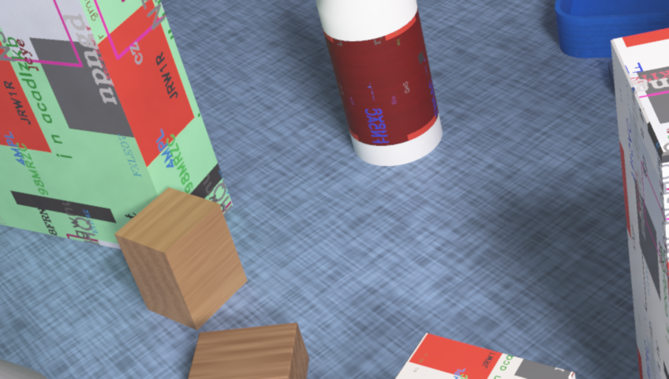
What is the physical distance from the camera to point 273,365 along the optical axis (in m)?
0.516

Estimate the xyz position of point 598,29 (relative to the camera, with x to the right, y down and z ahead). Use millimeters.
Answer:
(166, -101, 697)

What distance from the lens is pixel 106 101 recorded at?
0.576m

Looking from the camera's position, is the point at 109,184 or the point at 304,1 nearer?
the point at 109,184

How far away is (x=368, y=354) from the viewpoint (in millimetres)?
546

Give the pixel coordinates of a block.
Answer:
(182, 257)

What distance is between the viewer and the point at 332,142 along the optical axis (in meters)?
0.701

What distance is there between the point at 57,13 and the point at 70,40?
0.015 m

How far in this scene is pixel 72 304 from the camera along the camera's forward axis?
0.630 metres

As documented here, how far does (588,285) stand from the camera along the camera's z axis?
550mm

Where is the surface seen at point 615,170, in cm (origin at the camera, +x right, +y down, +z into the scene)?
(15.6, -1.0, 61.6)

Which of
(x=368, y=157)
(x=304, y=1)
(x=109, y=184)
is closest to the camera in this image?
(x=109, y=184)

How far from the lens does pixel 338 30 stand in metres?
0.618

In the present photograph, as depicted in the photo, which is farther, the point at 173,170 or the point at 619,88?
the point at 173,170

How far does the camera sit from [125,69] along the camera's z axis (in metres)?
0.571

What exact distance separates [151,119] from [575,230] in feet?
0.766

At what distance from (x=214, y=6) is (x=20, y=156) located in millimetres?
291

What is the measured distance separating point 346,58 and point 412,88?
43mm
